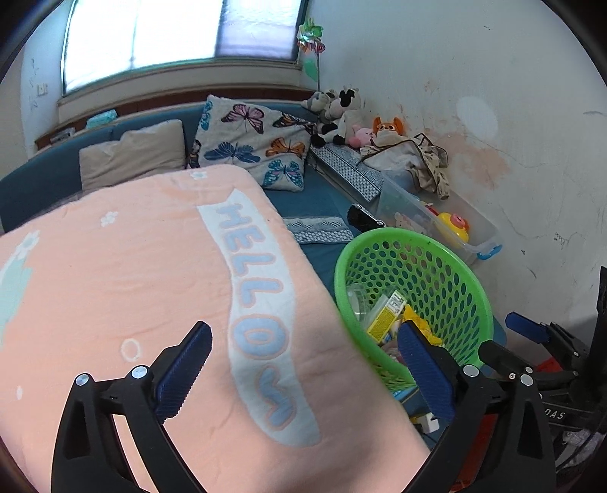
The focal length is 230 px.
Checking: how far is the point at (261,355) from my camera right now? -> 21.6 centimetres.
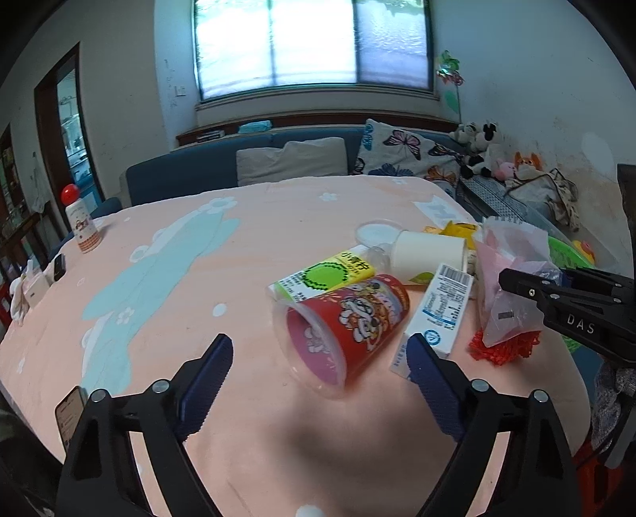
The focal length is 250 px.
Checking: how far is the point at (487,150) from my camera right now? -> 100.9 centimetres.
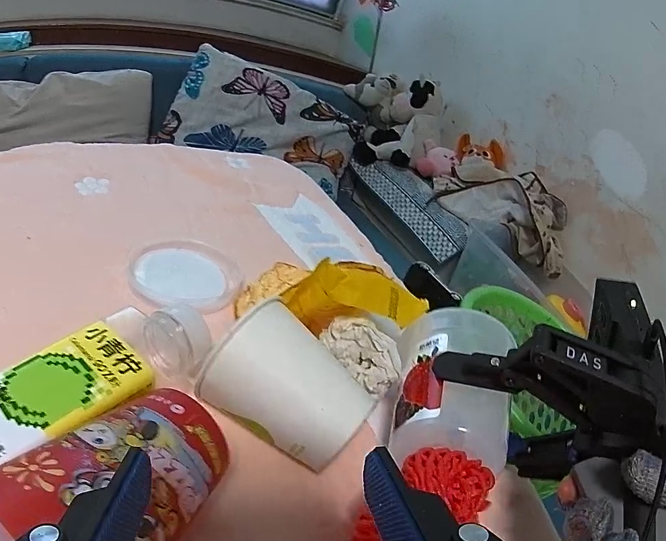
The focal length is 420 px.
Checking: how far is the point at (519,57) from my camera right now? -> 112.6 centimetres.
